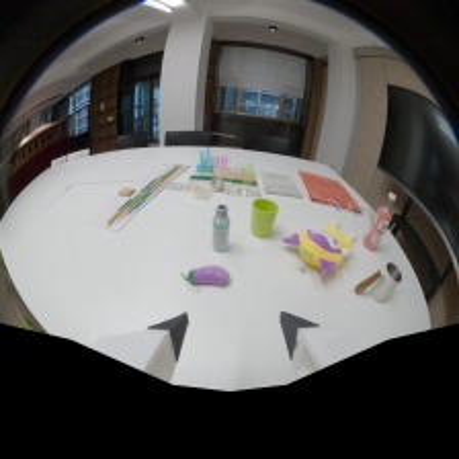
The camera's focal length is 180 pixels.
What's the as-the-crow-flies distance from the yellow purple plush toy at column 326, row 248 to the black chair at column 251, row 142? 161.8 cm
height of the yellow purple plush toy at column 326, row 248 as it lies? 8.7 cm
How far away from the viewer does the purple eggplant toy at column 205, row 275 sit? 35.4 cm
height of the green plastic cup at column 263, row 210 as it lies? 8.9 cm
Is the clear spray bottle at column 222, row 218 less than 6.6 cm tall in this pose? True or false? False
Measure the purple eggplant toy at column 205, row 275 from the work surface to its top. 3.3 cm
